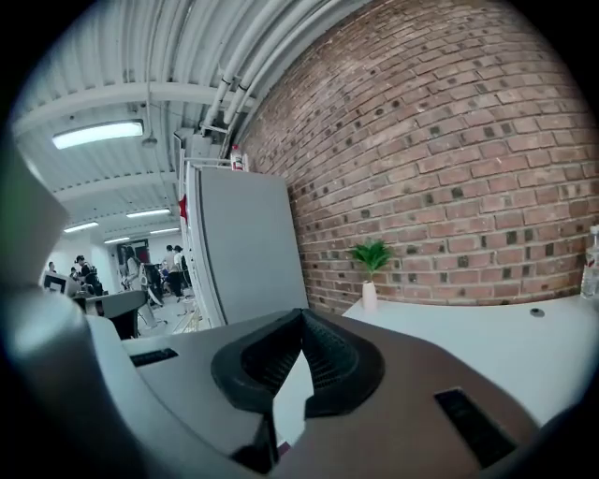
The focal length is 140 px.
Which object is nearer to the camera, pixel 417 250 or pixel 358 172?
pixel 417 250

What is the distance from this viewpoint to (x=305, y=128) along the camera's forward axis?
28.77 inches

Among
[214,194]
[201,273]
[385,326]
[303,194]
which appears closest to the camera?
[385,326]

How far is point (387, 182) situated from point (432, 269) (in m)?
0.374

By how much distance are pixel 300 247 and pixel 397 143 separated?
2.478ft

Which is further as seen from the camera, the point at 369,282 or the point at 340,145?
the point at 340,145

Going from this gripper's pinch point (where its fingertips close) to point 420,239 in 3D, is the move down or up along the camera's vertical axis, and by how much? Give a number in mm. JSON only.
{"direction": "up", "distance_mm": 48}

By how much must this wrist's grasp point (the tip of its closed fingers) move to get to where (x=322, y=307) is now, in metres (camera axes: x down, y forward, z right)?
(0.392, 0.745, 0.133)

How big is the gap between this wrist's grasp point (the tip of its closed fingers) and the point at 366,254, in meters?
0.457

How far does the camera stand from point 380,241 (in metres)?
0.497

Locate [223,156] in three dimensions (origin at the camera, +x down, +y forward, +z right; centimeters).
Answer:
(-118.9, 170.8, -115.5)

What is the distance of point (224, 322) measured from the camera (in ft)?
1.654

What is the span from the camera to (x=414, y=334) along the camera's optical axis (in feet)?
1.021

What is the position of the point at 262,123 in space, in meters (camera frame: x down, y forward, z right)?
(-1.091, 1.078, -0.381)

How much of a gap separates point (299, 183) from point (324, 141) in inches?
11.25

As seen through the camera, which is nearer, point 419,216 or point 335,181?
point 419,216

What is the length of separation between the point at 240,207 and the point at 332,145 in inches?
21.77

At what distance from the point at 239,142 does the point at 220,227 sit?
1633 mm

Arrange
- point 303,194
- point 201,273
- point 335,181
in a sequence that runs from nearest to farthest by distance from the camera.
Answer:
point 201,273 < point 335,181 < point 303,194

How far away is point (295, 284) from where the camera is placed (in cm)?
79.6

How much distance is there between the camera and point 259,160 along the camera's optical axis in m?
1.181

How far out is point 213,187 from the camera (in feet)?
1.803

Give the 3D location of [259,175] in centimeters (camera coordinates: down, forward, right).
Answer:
(-34.8, 71.6, -23.7)

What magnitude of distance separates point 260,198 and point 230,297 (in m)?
0.504

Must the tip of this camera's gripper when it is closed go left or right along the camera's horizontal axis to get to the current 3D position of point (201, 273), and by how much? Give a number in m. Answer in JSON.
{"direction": "left", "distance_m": 0.395}

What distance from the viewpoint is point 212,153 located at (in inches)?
64.91

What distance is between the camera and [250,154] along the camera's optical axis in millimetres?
1314
